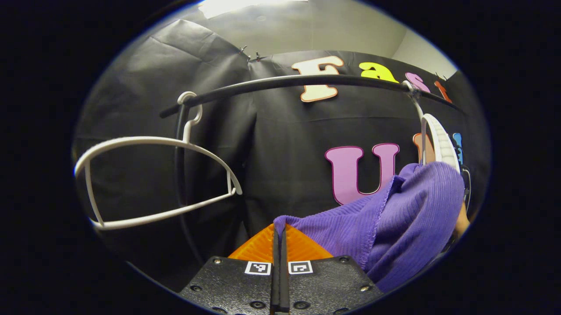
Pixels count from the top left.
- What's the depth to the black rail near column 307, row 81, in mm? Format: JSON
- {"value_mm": 138}
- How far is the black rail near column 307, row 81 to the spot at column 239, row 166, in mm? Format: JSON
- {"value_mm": 385}
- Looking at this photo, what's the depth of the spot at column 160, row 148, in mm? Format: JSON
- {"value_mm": 206}
